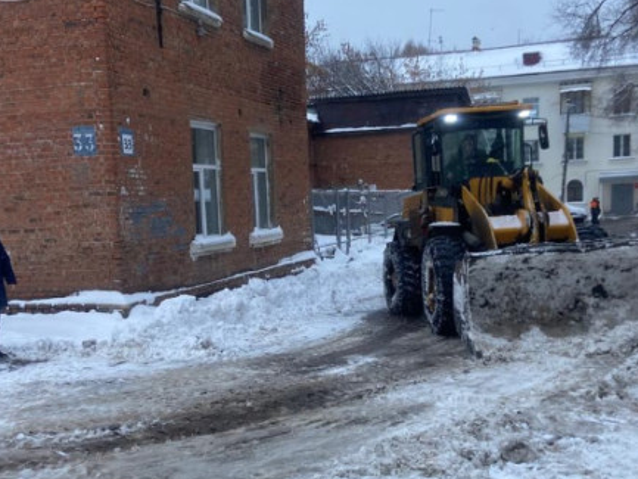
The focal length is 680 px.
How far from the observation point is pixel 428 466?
13.9 ft

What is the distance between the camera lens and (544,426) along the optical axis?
4.82m

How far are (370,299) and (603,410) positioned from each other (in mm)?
6250

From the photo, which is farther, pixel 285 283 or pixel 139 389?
pixel 285 283

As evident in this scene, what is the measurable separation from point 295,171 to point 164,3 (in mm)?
5003

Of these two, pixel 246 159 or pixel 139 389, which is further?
pixel 246 159

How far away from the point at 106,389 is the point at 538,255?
440cm

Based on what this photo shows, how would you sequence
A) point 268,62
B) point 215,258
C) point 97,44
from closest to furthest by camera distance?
point 97,44, point 215,258, point 268,62

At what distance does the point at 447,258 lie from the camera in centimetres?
777

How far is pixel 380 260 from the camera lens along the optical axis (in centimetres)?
1608

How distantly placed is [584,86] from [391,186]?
25.1 meters

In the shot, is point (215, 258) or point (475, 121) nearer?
point (475, 121)

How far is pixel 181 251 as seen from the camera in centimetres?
989

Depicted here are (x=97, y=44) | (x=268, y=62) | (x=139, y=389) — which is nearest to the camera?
(x=139, y=389)

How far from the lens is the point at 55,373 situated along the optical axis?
680cm

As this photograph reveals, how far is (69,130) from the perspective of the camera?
8.62 m

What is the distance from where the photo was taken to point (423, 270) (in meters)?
8.45

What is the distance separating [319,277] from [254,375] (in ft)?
20.0

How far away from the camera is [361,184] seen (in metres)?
25.4

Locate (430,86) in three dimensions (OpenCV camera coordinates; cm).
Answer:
(673, -923, 4144)

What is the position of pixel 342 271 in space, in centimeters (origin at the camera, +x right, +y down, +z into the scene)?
(47, 66, 1387)

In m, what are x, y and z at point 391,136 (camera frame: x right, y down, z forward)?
(2.68, -3.84, 25.59)

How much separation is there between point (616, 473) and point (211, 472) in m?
2.45
